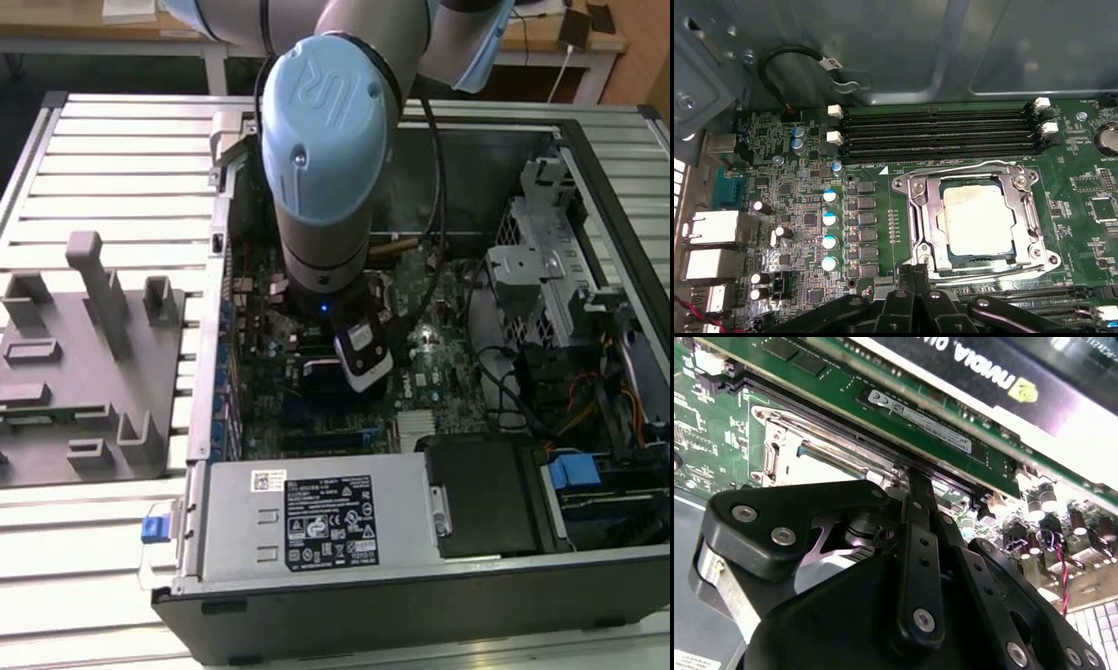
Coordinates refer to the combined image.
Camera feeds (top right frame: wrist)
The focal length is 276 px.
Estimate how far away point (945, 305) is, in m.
0.10
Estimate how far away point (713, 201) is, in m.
0.17
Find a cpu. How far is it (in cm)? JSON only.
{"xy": [981, 217], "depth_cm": 17.4}
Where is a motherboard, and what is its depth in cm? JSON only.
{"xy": [806, 209], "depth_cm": 18.0}
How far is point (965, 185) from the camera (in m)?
0.18
